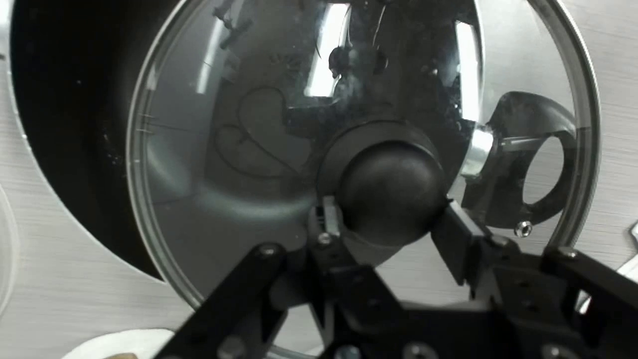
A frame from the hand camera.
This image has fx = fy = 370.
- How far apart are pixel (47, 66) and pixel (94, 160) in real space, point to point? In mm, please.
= 62
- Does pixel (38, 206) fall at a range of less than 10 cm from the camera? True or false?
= False.
